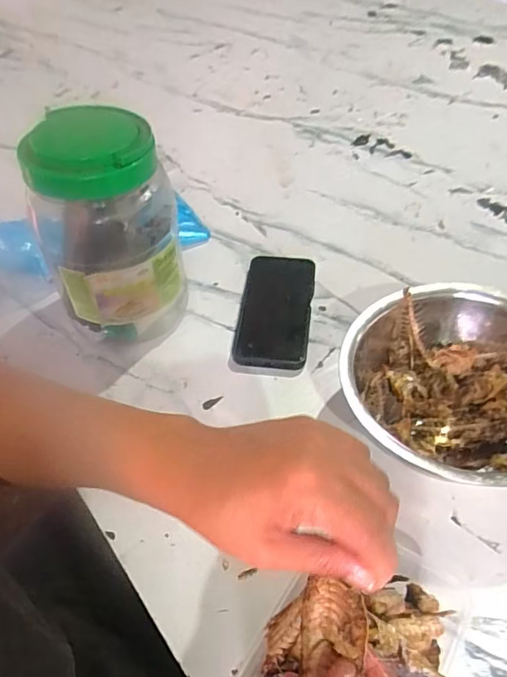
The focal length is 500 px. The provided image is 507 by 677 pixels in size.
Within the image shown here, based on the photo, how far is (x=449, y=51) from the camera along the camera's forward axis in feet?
3.514

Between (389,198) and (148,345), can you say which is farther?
(389,198)

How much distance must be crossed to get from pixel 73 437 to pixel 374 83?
92.9 centimetres

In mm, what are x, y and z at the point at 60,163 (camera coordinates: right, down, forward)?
(-164, -137, 438)

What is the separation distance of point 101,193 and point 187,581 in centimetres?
33.3

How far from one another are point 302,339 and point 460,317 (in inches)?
6.17

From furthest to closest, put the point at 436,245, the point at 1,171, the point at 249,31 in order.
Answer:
the point at 249,31
the point at 1,171
the point at 436,245

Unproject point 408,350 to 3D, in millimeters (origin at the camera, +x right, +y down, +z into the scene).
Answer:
(154, 22, 522)

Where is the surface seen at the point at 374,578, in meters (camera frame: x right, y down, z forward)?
(0.056, 0.116, 0.222)

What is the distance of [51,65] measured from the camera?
1119 millimetres

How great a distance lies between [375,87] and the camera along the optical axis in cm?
98.2

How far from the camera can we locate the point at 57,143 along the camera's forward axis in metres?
0.458

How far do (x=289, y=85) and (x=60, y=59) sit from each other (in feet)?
1.661

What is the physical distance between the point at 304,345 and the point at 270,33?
34.42 inches

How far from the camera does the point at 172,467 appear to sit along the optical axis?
9.31 inches

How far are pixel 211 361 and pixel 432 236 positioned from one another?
1.134ft

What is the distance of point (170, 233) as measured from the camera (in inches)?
19.82

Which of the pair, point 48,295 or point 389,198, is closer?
point 48,295

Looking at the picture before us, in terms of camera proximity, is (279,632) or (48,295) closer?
(279,632)

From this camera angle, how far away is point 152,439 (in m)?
0.255

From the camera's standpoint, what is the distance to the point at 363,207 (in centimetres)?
73.2

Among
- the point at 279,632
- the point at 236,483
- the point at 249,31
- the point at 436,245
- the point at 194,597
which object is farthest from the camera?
the point at 249,31

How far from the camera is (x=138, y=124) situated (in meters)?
0.489
